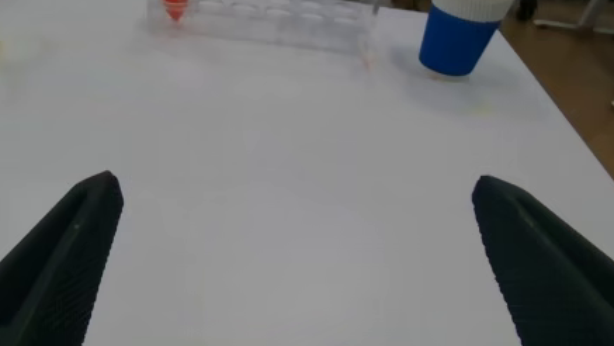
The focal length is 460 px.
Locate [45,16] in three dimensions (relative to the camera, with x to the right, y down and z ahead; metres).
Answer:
(-0.288, -0.173, 0.488)

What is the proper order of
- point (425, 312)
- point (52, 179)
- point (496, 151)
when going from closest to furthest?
1. point (425, 312)
2. point (52, 179)
3. point (496, 151)

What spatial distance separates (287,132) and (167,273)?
0.173 metres

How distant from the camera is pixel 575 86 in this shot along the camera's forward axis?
2.369m

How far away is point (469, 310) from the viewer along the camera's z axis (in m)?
0.279

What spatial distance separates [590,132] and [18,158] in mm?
2207

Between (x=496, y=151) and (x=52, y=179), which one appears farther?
(x=496, y=151)

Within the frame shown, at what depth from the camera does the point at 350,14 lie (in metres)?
0.520

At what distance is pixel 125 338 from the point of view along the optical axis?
0.738ft

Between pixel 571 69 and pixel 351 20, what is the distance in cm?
240.8

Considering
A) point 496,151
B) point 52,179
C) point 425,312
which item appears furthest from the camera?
point 496,151

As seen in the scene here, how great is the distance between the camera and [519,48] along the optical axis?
263.2cm

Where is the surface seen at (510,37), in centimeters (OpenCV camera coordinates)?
(113.7, -75.6, 274.3)

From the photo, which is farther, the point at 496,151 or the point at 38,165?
the point at 496,151

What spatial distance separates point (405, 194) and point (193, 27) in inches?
12.39

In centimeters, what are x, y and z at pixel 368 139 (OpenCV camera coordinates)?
(5.2, -2.8, 40.3)

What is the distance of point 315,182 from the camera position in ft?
1.142

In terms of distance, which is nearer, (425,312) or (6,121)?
(425,312)

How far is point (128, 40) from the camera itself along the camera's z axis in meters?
0.476

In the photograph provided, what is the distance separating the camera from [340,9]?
1.695 feet

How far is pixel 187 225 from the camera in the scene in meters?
0.292

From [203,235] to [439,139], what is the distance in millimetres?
235

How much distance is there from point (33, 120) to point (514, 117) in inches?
17.26
